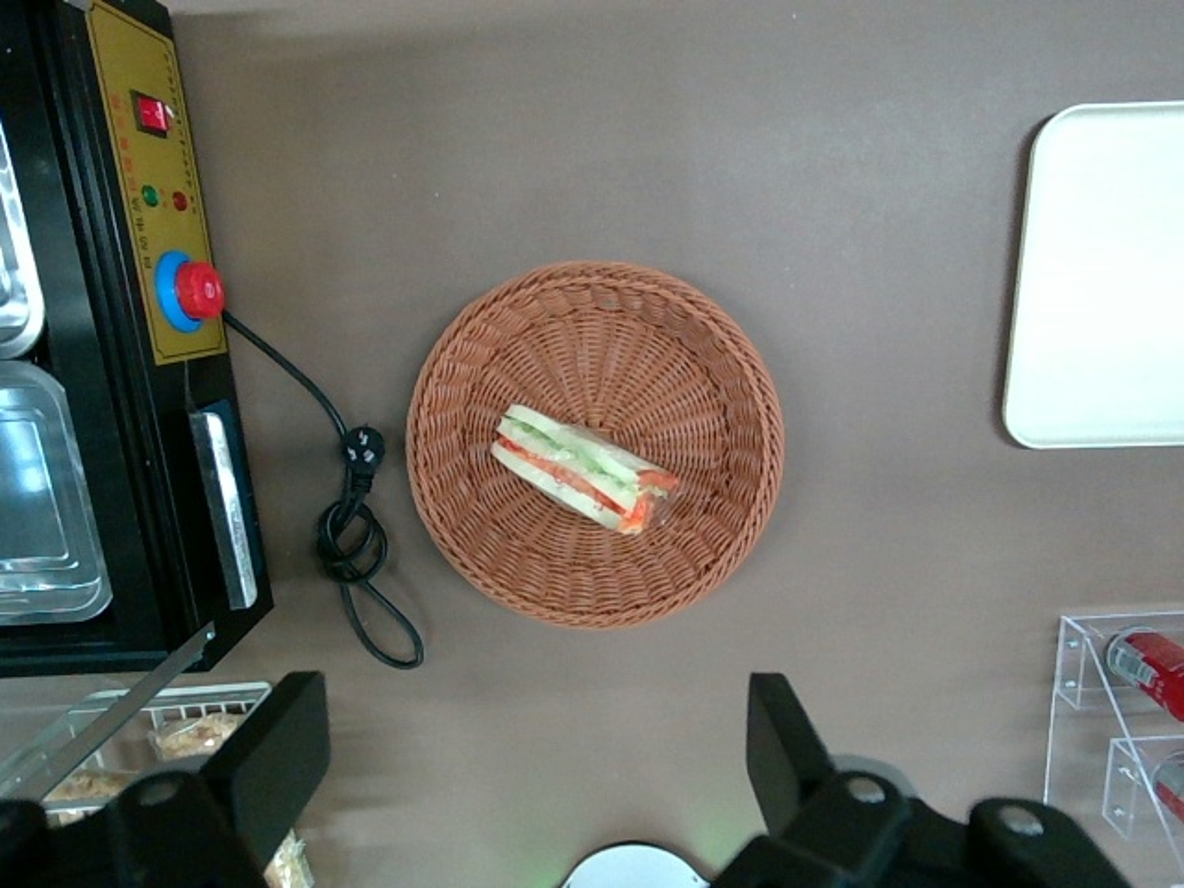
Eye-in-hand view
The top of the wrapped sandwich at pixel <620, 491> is 129 mm above the table.
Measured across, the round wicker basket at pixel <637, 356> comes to 289 mm.
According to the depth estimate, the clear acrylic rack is 669 mm from the camera.
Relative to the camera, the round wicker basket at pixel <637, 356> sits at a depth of 576 mm.
